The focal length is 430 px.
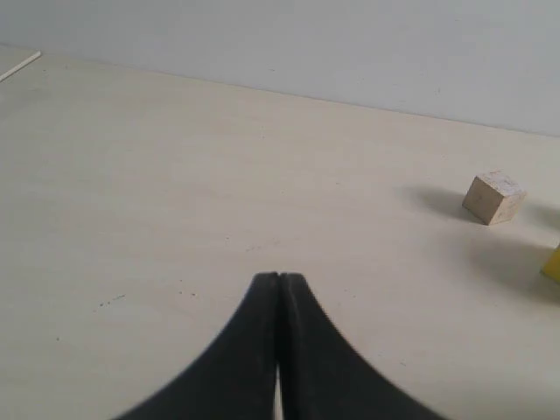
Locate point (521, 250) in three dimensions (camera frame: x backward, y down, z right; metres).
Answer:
(-0.433, 0.060, 0.242)

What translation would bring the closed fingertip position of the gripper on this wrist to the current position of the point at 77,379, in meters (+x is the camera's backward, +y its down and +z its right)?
(-0.147, 0.084, -0.125)

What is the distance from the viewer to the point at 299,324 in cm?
8.8

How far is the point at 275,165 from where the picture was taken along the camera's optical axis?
1.612 feet

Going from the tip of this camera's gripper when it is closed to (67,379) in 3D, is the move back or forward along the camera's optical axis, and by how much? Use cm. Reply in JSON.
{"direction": "forward", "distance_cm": 14.6}

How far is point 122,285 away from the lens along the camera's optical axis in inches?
12.86

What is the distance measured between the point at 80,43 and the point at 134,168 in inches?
11.70

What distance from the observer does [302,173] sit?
486 mm

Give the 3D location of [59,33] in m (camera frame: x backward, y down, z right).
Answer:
(-0.622, -0.224, -0.312)

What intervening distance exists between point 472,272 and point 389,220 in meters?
0.089

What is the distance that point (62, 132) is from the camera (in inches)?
18.95

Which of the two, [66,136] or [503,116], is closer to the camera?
[66,136]

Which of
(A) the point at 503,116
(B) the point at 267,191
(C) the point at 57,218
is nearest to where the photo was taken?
(C) the point at 57,218

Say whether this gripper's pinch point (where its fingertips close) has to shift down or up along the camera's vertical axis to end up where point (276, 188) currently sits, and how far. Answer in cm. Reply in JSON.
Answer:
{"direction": "up", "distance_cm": 3.4}

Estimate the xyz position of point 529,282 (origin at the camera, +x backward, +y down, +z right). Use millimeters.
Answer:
(-398, 84, 230)

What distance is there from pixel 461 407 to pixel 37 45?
2.252ft

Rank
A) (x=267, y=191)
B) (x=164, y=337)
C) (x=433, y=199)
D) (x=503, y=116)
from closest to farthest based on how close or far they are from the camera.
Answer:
(x=164, y=337) → (x=267, y=191) → (x=433, y=199) → (x=503, y=116)

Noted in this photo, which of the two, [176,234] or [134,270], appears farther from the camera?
[176,234]

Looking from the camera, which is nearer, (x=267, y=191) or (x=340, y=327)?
(x=340, y=327)

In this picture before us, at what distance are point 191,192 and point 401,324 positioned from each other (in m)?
0.228

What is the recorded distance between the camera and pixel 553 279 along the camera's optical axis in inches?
15.91

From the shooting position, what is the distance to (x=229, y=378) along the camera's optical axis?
69mm

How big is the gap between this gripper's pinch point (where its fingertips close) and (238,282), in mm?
232

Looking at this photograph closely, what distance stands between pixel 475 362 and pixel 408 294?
0.225ft

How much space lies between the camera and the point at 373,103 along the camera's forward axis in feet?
2.164

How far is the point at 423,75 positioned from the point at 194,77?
337 mm

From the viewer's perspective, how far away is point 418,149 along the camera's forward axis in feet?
1.895
